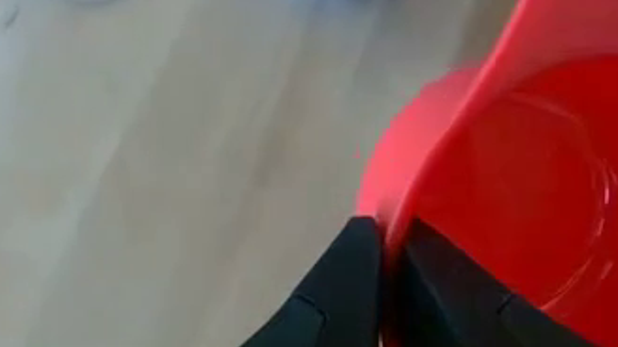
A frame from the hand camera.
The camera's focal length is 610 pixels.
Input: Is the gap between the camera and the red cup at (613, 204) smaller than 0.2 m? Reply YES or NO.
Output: YES.
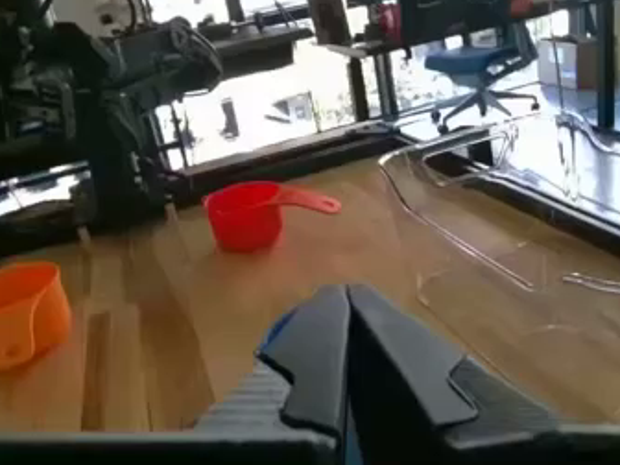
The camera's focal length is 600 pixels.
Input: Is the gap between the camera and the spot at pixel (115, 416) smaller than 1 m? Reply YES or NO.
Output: YES.
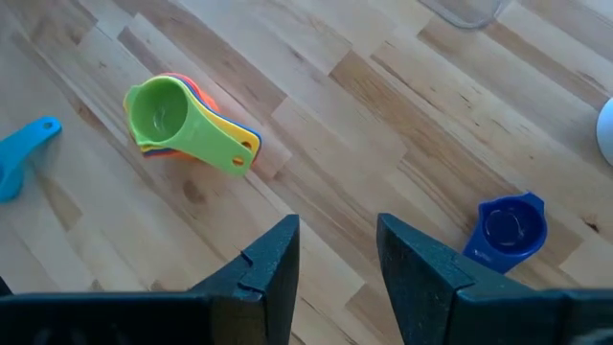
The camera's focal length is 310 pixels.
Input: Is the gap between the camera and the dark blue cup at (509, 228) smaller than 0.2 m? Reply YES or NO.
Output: NO.
